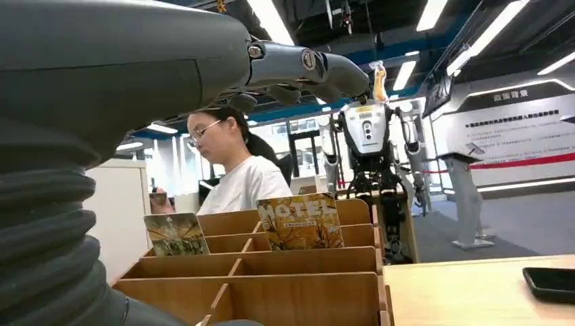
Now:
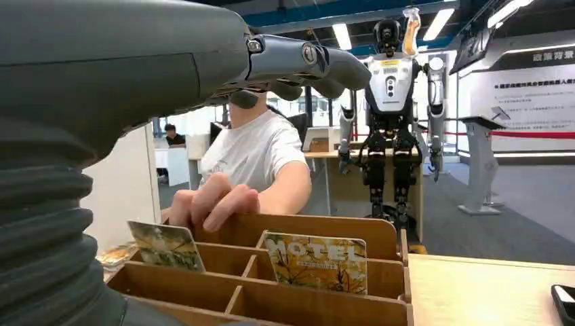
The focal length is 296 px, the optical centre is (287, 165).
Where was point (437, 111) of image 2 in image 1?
[414, 149]
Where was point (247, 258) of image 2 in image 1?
[245, 241]
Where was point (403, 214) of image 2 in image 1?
[398, 253]
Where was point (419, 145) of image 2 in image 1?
[403, 183]
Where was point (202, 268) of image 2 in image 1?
[207, 250]
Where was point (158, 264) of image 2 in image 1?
[169, 255]
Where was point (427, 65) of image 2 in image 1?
[398, 108]
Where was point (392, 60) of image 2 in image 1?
[365, 106]
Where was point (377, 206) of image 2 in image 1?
hidden
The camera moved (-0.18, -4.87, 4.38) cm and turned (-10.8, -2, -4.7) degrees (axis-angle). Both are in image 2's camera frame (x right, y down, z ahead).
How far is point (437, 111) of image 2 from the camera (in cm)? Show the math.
Same point in image 1: (414, 149)
Lens distortion: small
Corrected for the turn = (414, 149) rotated by (10.8, 2, 4.7) degrees = (433, 103)
Shift in y = 103 - 111 = -8 px, too small to triangulate
Estimated depth ≈ 150.8 cm
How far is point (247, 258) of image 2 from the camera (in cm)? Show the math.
Same point in image 1: (245, 241)
Lens distortion: small
Corrected for the turn = (245, 241) rotated by (10.8, 2, 4.7) degrees = (253, 180)
Shift in y = 180 - 258 = -78 px
Pixels from centre = 180 - 165 = 15 px
Depth = (focal length × move down - pixels from centre × move ahead) / shift = (296 × (-4.87) - 15 × 4.38) / (-78) = (-1441.52 - 65.7) / (-78) = -1507.22 / (-78) = 19.3 cm
